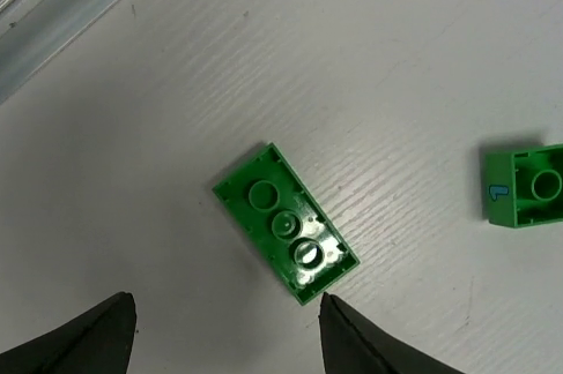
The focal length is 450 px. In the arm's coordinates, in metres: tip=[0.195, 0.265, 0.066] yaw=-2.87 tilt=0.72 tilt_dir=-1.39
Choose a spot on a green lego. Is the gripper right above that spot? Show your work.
Green lego: pixel (261, 193)
Going straight down, the gripper lands at: (221, 267)
Offset right in the picture ≈ 0.018 m
Offset up in the picture ≈ 0.033 m
Picture right, in the arm's axes = (cos(yaw), sin(yaw)) = (cos(-2.87), sin(-2.87)) = (-0.963, -0.268)
Picture up, in the arm's axes = (-sin(yaw), cos(yaw)) = (0.268, -0.963)
Move = offset right · picture right + offset up · picture up = 0.018 · (-0.963, -0.268) + 0.033 · (0.268, -0.963) = (-0.008, -0.037) m
Goal = tip + move = (0.195, 0.265) + (-0.008, -0.037) = (0.187, 0.228) m
Length of the move = √((-0.008)² + (-0.037)²) = 0.038 m
Lined up (within 0.02 m)? 0.038 ≥ 0.02, so no
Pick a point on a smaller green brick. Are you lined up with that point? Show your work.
Smaller green brick: pixel (536, 186)
Going straight down, the gripper lands at: (221, 267)
Offset right in the picture ≈ 0.133 m
Offset up in the picture ≈ 0.038 m
Picture right, in the arm's axes = (cos(yaw), sin(yaw)) = (cos(-2.87), sin(-2.87)) = (-0.963, -0.268)
Picture up, in the arm's axes = (-sin(yaw), cos(yaw)) = (0.268, -0.963)
Move = offset right · picture right + offset up · picture up = 0.133 · (-0.963, -0.268) + 0.038 · (0.268, -0.963) = (-0.118, -0.072) m
Goal = tip + move = (0.195, 0.265) + (-0.118, -0.072) = (0.077, 0.193) m
Length of the move = √((-0.118)² + (-0.072)²) = 0.138 m
Lined up (within 0.02 m)? 0.138 ≥ 0.02, so no
